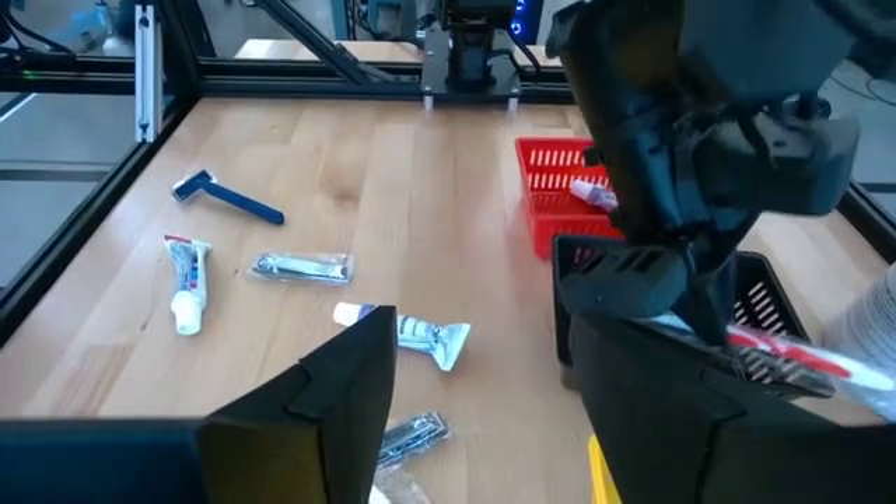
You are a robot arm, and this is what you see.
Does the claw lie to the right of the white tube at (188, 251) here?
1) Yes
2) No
1
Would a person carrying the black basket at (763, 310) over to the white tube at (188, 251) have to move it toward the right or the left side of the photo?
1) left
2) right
1
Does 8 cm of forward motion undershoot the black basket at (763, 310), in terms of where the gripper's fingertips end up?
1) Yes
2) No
1
